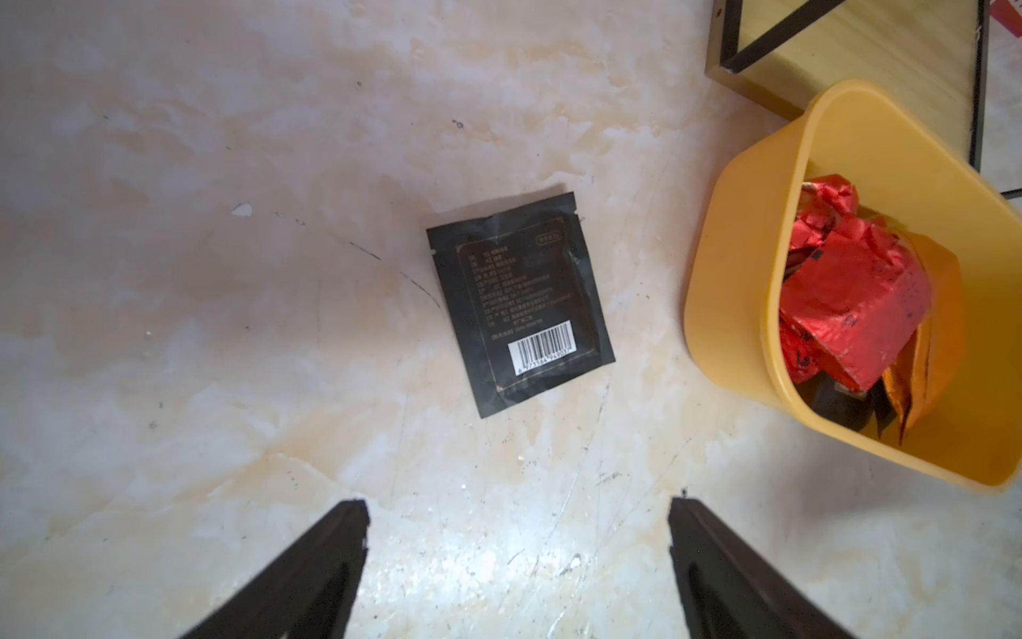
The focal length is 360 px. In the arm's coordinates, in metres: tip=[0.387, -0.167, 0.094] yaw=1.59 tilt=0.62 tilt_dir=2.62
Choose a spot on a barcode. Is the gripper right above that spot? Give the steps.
Barcode: at (544, 347)
Spot straight below the gripper: (455, 436)
Gap right in the image ≈ 0.044 m
Gap up in the image ≈ 0.039 m
Image right, in the arm's axes = (cos(yaw), sin(yaw)) = (cos(1.59), sin(1.59)) = (-0.019, 1.000)
Image up, in the arm's axes = (-sin(yaw), cos(yaw)) = (-1.000, -0.019)
Move = gap right × image right + gap up × image up = 0.044 × (-0.019, 1.000) + 0.039 × (-1.000, -0.019) = (-0.040, 0.043) m
New position = tip + move = (0.387, -0.167) + (-0.040, 0.043) = (0.347, -0.124) m
Length of the move = √((-0.040)² + 0.043²) = 0.059 m
Lined up (within 0.02 m)? 0.059 ≥ 0.02, so no
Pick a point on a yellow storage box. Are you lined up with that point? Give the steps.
Yellow storage box: at (853, 136)
Spot straight below the gripper: (455, 436)
Gap right in the image ≈ 0.208 m
Gap up in the image ≈ 0.147 m
Image right, in the arm's axes = (cos(yaw), sin(yaw)) = (cos(1.59), sin(1.59)) = (-0.019, 1.000)
Image up, in the arm's axes = (-sin(yaw), cos(yaw)) = (-1.000, -0.019)
Move = gap right × image right + gap up × image up = 0.208 × (-0.019, 1.000) + 0.147 × (-1.000, -0.019) = (-0.151, 0.205) m
New position = tip + move = (0.387, -0.167) + (-0.151, 0.205) = (0.236, 0.038) m
Length of the move = √((-0.151)² + 0.205²) = 0.255 m
Lined up (within 0.02 m)? 0.255 ≥ 0.02, so no
